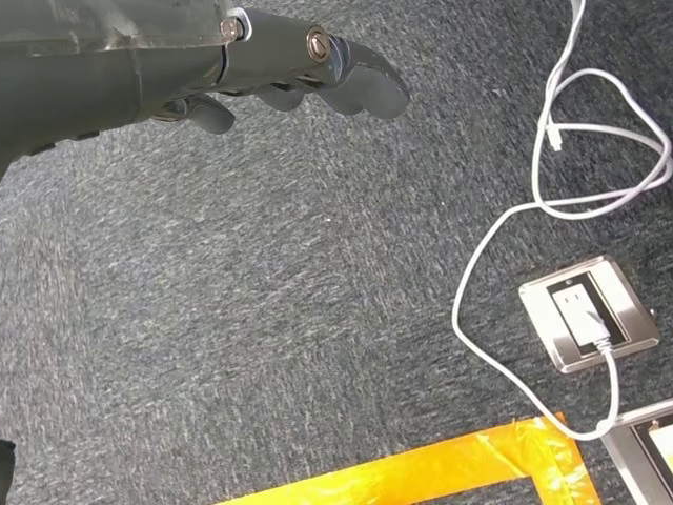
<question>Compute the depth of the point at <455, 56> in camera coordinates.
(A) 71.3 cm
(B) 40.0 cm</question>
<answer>A</answer>
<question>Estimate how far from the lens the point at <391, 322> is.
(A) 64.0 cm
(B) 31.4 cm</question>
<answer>A</answer>
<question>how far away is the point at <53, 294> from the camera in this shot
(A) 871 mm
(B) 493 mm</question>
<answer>A</answer>
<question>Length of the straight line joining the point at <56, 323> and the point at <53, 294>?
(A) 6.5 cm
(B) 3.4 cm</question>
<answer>A</answer>
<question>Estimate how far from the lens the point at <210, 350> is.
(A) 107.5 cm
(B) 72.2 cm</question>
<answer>B</answer>
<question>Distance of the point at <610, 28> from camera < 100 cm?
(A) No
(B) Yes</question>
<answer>B</answer>
